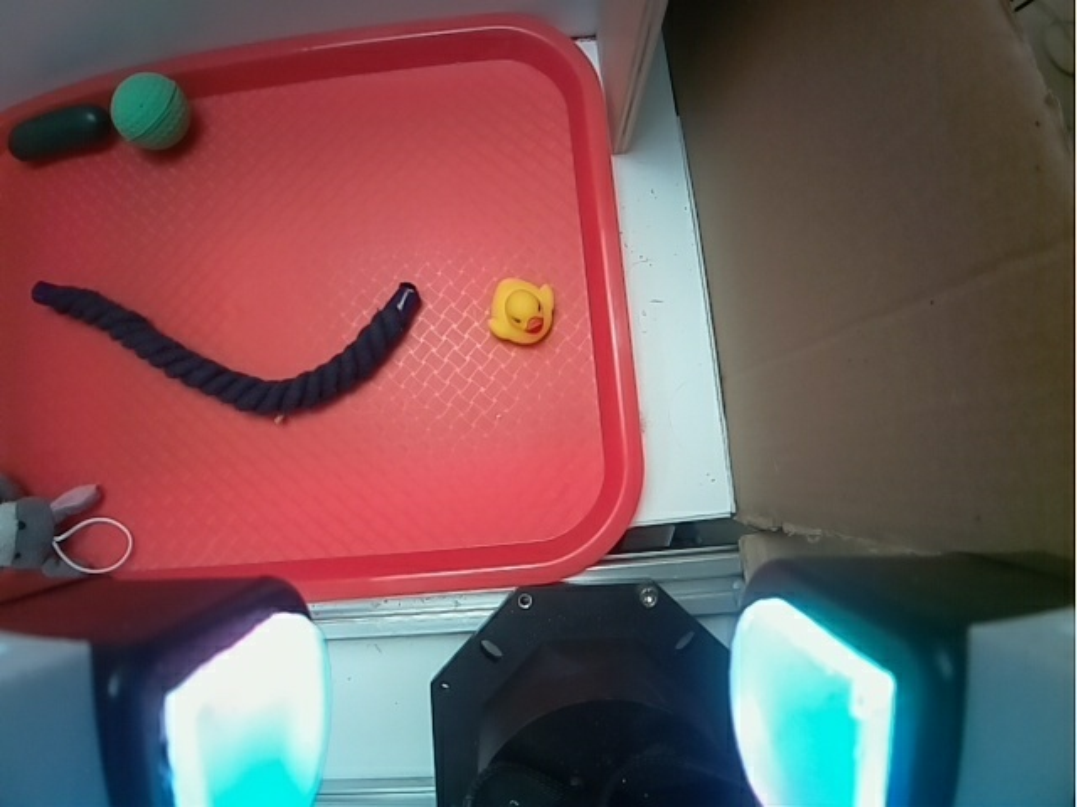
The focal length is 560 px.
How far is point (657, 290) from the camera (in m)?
0.338
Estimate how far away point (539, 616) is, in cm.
30.5
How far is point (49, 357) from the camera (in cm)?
33.0
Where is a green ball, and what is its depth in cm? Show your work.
Pixel: (152, 110)
Opposite edges: (111, 110), (189, 110)
Size in pixels = 189 - 111 = 78 px
Actual size ≈ 4.4 cm
Depth = focal length * actual size / size in pixels = 560 * 4.4 / 78 = 31.6 cm
